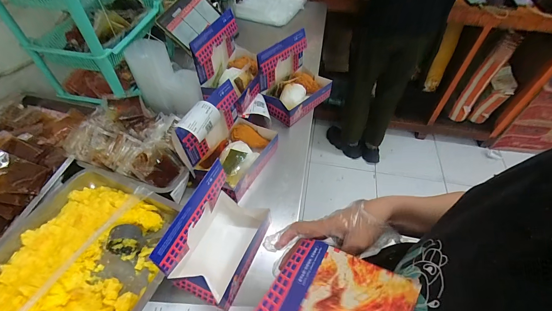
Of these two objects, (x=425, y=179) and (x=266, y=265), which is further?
(x=425, y=179)

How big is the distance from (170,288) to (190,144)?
0.260 meters

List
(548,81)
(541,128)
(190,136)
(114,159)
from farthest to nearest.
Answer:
(541,128)
(548,81)
(114,159)
(190,136)

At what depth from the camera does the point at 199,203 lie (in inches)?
16.89

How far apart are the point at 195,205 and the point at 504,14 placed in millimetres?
1618

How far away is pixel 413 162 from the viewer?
1.788 m

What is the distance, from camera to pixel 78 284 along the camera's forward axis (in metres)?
0.473

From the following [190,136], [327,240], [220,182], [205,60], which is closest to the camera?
[327,240]

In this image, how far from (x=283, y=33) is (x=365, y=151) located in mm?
928

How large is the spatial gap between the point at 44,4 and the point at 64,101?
0.265 meters

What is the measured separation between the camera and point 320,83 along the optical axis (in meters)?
0.799

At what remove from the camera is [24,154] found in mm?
589

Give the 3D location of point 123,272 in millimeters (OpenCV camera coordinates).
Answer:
(-281, 216, 506)

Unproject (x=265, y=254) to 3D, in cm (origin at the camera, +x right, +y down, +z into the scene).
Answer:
(-2.0, 18.5, 51.1)

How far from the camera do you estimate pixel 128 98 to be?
695 mm

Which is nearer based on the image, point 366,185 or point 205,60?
point 205,60

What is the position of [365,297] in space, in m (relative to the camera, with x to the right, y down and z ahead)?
(0.090, 0.142, 0.274)

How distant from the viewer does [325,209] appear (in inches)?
66.36

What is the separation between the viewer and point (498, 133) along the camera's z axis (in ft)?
5.865

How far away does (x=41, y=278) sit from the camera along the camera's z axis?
471 mm

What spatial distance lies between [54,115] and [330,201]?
139.3cm

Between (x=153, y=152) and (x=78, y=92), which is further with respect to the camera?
(x=78, y=92)

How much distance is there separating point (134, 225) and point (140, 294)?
0.118 m
